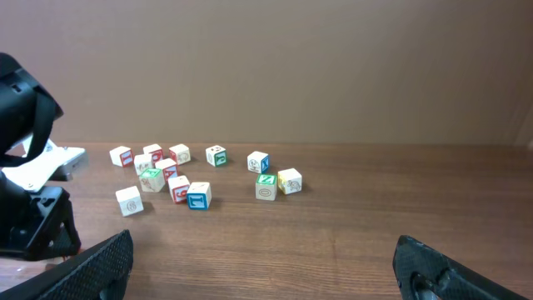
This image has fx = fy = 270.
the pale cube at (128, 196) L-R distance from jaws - 204 mm to the left
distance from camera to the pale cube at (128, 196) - 401 mm
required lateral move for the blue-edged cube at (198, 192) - left
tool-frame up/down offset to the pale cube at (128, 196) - 159 mm down
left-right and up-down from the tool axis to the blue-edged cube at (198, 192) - 101 mm to the left / 159 mm down
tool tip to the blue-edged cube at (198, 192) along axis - 272 mm
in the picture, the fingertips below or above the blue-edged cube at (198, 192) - below
